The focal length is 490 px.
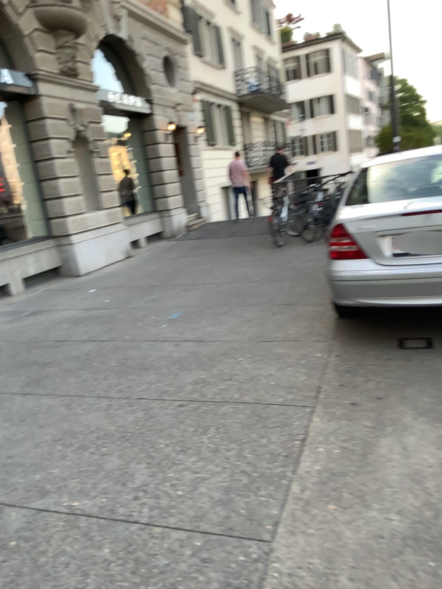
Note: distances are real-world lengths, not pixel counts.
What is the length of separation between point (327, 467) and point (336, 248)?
1.85m

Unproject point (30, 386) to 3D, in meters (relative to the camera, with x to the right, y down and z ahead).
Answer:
(-1.50, 0.73, 3.82)

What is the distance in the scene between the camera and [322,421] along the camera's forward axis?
2771 mm

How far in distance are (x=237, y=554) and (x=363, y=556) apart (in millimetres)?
474

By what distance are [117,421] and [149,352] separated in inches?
48.1

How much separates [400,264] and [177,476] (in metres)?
2.12

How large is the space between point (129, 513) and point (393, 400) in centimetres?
166

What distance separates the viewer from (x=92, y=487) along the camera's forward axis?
2.42 m

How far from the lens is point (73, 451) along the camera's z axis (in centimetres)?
278

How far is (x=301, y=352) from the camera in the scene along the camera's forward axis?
3861 millimetres

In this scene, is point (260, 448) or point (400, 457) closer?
point (400, 457)

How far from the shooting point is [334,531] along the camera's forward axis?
1.95 m

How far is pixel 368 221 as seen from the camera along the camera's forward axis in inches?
138

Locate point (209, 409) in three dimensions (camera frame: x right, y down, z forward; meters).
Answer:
(-0.08, 0.73, 3.08)

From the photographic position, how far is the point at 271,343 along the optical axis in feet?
13.6

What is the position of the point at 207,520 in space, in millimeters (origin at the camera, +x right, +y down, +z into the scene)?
(-63, 973, 2094)

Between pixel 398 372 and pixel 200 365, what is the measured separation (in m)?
1.46

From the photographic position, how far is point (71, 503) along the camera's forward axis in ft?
7.61

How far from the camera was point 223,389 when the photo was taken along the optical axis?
132 inches
